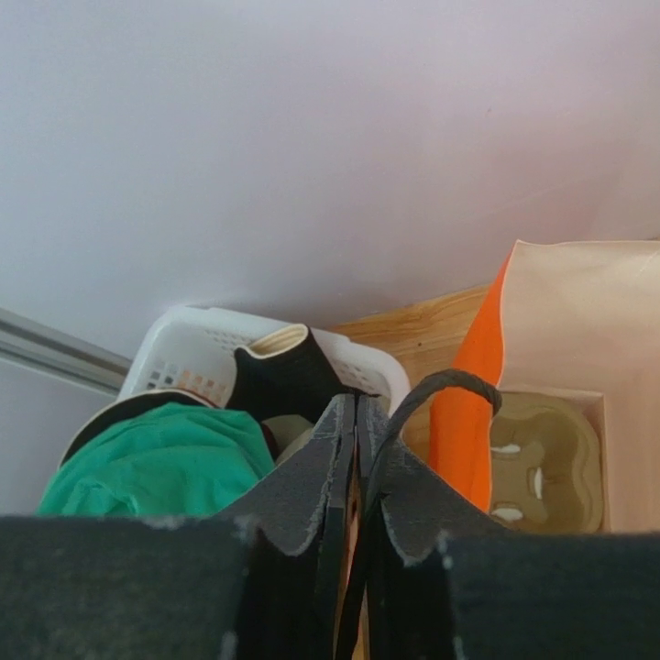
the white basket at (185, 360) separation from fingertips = 42.1 centimetres
